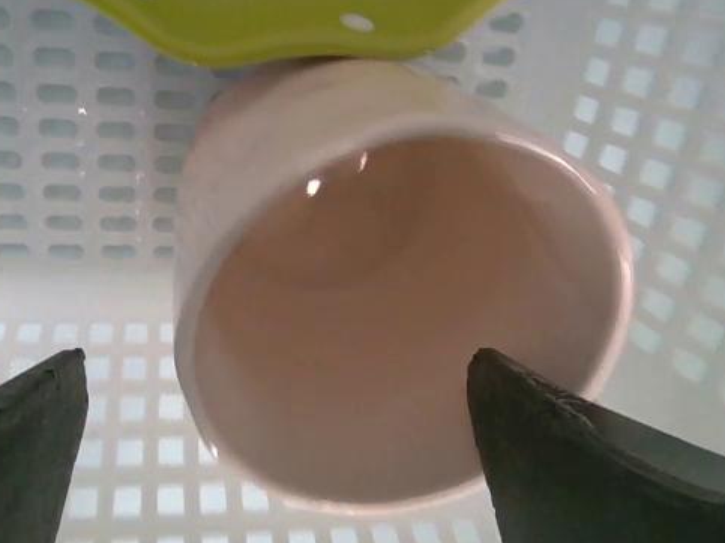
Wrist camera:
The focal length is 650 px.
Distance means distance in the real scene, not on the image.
From the spot at pixel [379, 231], how far is the spot at pixel [376, 444]?
Answer:
6.7 centimetres
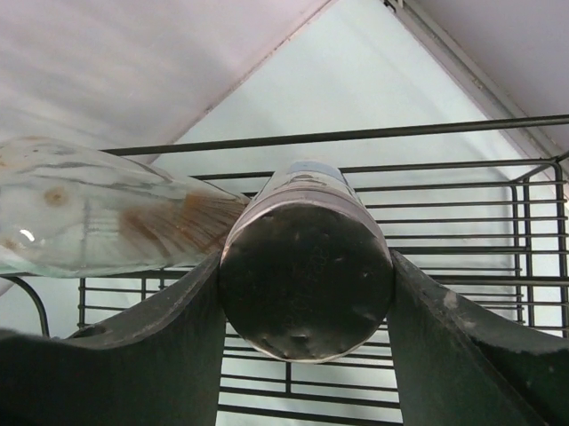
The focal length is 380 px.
From the spot at pixel [272, 223], how far is the spot at pixel [393, 43]?
Answer:
41.9 centimetres
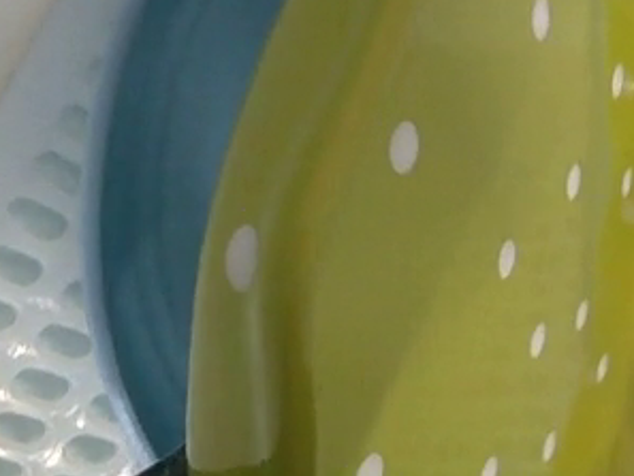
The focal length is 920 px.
From the spot at pixel [141, 359], how far is the spot at pixel [114, 60]?
Answer:
5.6 centimetres
